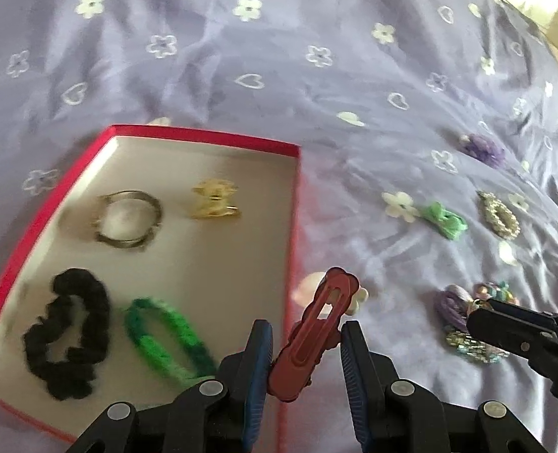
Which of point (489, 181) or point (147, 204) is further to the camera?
point (489, 181)

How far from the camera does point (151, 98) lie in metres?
0.351

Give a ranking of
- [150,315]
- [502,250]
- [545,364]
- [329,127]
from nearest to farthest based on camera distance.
[545,364], [150,315], [502,250], [329,127]

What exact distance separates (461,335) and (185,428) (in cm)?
22.6

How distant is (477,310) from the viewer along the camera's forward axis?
0.469 feet

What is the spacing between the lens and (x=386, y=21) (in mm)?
449

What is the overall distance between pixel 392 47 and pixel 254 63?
0.852 ft

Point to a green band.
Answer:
(166, 341)

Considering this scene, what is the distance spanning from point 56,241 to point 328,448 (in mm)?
257

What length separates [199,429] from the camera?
60 mm

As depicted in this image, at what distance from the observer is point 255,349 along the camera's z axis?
0.098 metres

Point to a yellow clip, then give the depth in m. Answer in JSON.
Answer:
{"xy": [214, 200], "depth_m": 0.246}

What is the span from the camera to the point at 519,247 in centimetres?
30.5

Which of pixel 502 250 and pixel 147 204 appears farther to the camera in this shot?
pixel 502 250

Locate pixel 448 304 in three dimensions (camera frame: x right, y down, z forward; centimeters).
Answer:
(13.9, 6.3, 22.3)

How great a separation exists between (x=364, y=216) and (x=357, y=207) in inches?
0.50

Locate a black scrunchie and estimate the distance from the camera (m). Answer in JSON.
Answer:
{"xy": [68, 333], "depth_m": 0.165}

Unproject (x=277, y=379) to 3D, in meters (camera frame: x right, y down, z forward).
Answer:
(-0.001, 0.055, 0.102)

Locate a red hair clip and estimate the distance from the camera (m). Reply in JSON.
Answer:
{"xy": [315, 331], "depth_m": 0.113}

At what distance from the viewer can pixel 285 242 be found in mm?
250

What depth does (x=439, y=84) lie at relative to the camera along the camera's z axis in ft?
1.663

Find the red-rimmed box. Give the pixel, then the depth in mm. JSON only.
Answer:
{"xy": [293, 202], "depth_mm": 258}

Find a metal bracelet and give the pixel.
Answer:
(126, 220)
